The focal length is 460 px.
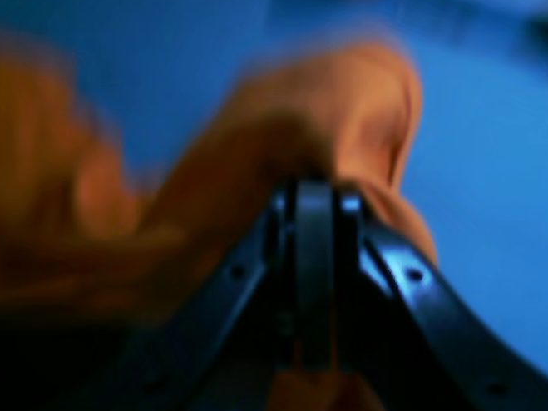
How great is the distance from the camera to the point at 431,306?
0.231 feet

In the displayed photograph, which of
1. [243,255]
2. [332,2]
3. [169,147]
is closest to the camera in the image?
[243,255]

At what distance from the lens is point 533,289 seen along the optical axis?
301 millimetres

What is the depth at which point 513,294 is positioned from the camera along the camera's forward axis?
0.300 metres

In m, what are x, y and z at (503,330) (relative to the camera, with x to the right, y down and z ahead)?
(0.154, 0.084, 0.287)

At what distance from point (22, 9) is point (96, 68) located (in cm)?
10.4

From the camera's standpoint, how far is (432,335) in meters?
0.064

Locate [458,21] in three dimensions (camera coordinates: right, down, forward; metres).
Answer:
(0.183, -0.182, 0.435)

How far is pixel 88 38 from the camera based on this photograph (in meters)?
0.418

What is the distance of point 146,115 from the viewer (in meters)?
0.379

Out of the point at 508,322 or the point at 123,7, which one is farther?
the point at 123,7

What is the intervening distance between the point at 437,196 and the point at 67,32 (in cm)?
34.6

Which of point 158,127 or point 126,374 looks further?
point 158,127

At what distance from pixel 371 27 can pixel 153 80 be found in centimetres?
20.5

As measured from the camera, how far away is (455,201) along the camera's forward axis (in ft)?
1.100

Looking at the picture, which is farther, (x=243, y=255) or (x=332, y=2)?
(x=332, y=2)

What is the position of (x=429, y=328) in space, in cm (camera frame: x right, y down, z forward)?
(2.3, 1.8, 6.6)

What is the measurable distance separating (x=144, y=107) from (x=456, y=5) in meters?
0.319

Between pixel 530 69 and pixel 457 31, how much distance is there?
0.255ft

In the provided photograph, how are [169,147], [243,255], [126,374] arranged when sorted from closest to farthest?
[126,374], [243,255], [169,147]

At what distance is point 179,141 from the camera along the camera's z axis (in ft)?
1.200

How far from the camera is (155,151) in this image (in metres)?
0.362

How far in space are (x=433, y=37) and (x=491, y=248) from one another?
0.218 metres
